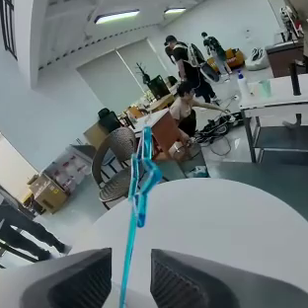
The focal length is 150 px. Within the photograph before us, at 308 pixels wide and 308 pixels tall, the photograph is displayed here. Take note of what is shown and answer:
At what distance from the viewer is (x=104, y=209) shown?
6.462 ft

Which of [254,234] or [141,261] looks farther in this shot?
[141,261]

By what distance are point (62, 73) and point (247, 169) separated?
4440mm

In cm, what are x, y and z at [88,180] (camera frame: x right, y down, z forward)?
(-144.4, 55.6, 303.1)

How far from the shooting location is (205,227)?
245mm

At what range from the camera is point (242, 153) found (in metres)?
1.684

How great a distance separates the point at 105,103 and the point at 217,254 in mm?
4596

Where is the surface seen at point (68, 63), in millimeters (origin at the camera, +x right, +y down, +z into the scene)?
(-2216, -2554, 3432)

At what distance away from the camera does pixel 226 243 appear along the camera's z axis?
20.5cm

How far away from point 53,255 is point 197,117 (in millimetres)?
3568

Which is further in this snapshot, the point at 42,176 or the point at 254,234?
the point at 42,176

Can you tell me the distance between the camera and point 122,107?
4592 mm

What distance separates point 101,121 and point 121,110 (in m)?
0.949

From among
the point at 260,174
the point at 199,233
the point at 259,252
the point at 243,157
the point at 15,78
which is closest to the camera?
the point at 259,252

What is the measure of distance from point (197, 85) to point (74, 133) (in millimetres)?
3124

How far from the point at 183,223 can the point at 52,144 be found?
387.1 cm

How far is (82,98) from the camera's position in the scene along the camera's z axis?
3.681m

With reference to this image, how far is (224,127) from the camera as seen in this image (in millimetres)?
2141

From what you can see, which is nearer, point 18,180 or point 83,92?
point 18,180

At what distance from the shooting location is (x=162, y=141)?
1.717 meters

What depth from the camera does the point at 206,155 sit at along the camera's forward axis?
2.006 m

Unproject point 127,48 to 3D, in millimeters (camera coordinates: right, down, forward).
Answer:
(-817, -3754, 4791)

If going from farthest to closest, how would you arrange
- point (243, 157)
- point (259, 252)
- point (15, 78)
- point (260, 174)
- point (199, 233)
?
1. point (15, 78)
2. point (243, 157)
3. point (260, 174)
4. point (199, 233)
5. point (259, 252)
